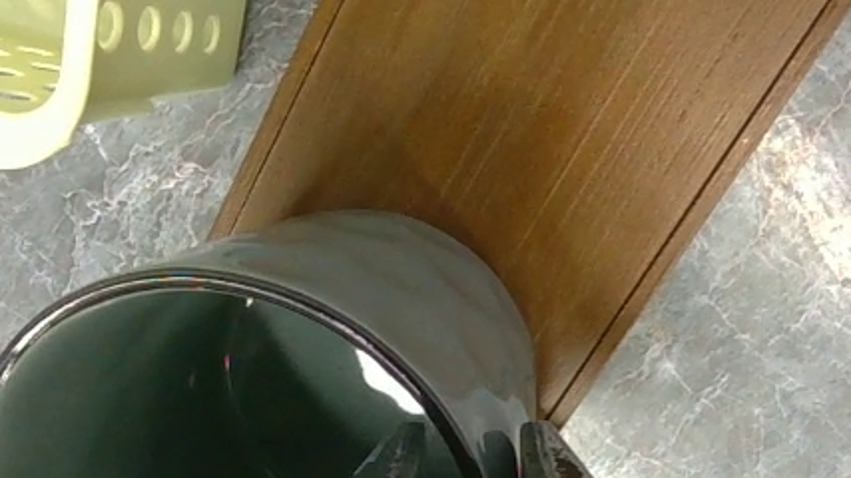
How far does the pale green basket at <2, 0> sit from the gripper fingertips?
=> about 18.5 cm
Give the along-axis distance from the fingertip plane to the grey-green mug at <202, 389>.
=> about 4.0 cm
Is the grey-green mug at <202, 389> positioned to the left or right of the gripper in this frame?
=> left
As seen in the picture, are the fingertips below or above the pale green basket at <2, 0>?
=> below
